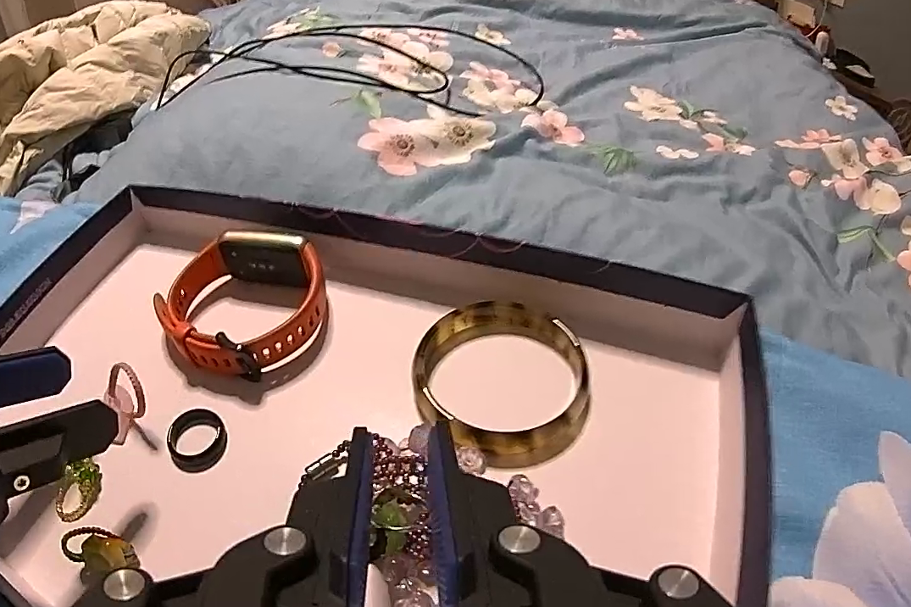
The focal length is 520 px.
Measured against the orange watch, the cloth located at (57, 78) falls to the left in the image.
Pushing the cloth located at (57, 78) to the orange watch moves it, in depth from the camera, closer
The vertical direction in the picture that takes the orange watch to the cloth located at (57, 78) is up.
